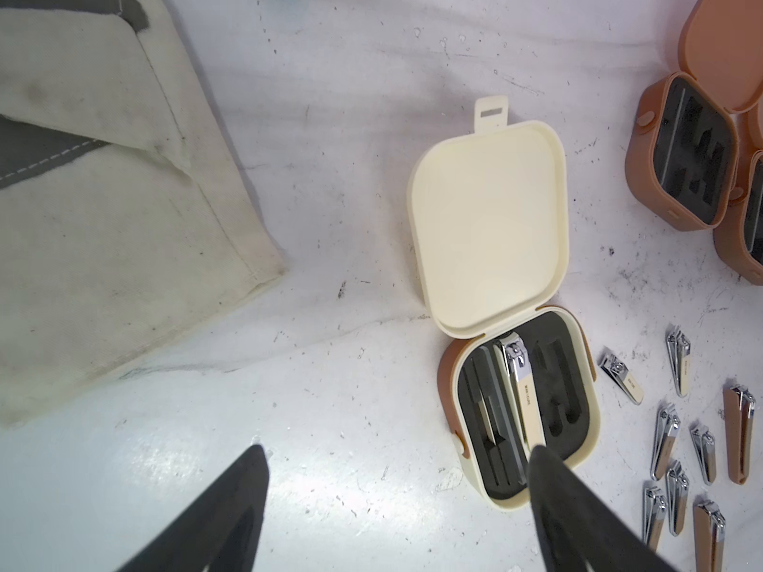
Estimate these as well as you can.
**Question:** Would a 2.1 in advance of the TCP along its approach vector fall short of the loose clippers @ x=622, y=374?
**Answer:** yes

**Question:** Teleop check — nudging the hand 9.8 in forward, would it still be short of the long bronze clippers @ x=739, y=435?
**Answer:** no

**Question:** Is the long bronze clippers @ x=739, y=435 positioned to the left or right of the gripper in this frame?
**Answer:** right

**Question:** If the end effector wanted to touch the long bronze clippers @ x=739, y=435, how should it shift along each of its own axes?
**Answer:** right by 12.5 in; down by 6.7 in; forward by 5.8 in

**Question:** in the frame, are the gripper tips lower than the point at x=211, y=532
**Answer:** no

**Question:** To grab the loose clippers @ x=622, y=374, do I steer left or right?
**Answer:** right

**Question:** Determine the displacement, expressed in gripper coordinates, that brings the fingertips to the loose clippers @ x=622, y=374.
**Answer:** right by 6.7 in; down by 3.4 in; forward by 5.2 in

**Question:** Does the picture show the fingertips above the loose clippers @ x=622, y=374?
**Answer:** no

